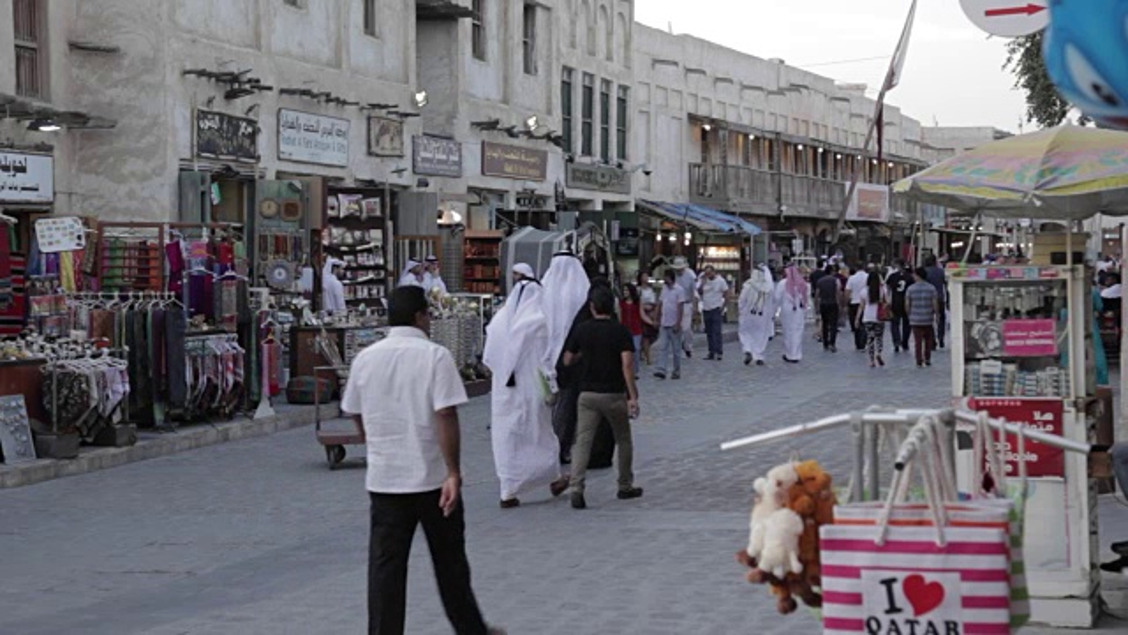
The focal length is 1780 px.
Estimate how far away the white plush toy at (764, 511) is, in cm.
547.7
